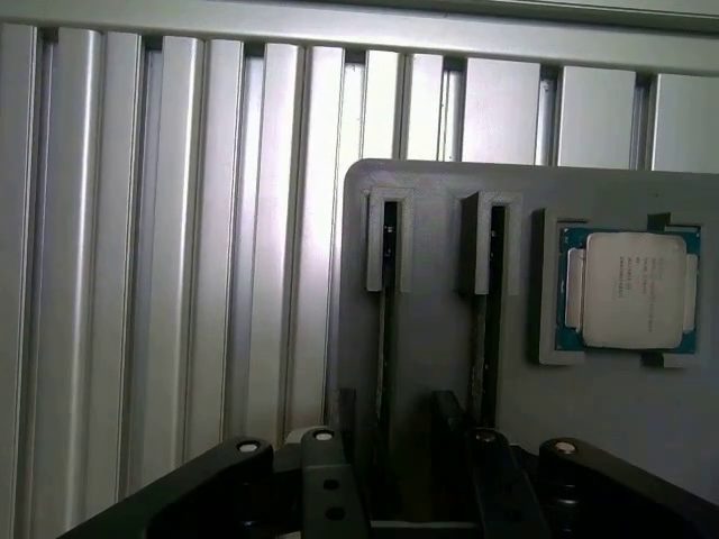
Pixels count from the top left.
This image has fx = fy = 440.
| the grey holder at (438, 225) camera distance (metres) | 0.17 |
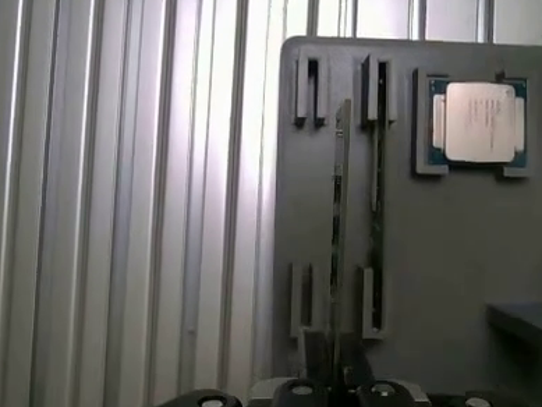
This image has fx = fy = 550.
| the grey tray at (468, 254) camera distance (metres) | 0.29 |
